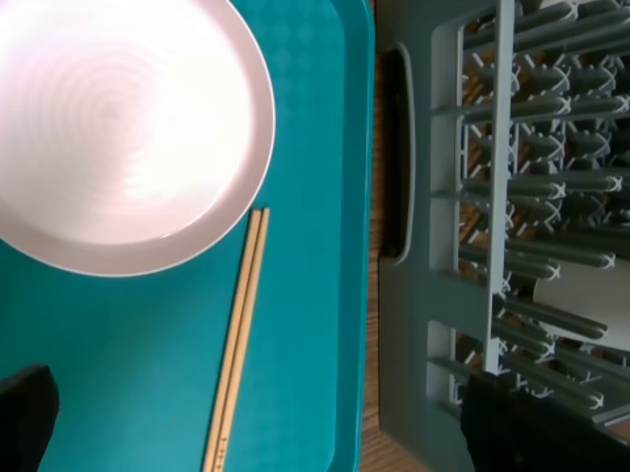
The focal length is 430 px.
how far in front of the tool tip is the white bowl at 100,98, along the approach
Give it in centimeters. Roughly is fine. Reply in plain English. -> The fingertips would draw level with the white bowl at 100,98 after a forward move of 19 centimeters.
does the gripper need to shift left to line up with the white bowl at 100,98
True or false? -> True.
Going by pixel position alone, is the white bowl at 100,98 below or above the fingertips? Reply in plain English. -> The white bowl at 100,98 appears above the fingertips in the photo.
